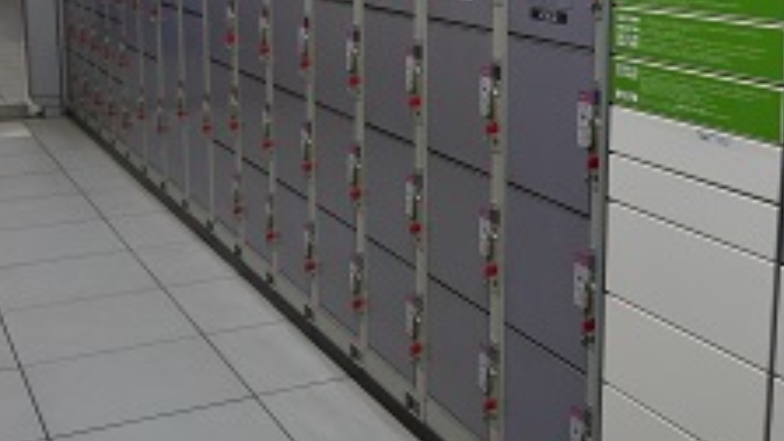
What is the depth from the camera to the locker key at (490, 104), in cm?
263.6
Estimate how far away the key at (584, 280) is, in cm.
237.2
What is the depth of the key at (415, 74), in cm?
302.1
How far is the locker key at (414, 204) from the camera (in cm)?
305.1
